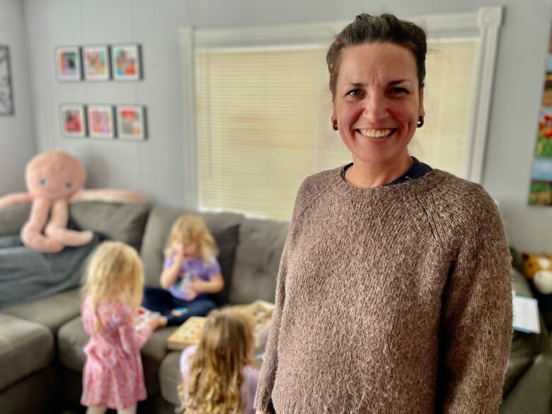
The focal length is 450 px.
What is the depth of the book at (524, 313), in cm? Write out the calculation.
Edge pixels: (526, 296), (526, 333)
Real span ≈ 14.1 cm
Span in the image = 333 - 296 = 37 px
Distance from the camera = focal length · real span / span in the image = 450 · 14.1 / 37 = 171.5 cm
